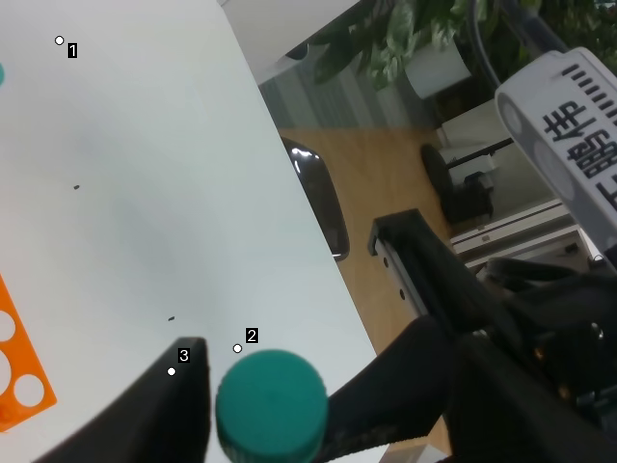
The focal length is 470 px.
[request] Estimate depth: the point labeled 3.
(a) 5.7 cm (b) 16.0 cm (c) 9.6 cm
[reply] (c)
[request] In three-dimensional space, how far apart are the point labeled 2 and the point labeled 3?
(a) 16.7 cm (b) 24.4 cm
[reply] (b)
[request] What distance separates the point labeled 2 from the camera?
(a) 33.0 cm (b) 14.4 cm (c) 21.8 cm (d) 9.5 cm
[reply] (a)
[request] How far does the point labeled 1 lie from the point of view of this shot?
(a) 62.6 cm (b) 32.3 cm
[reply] (b)
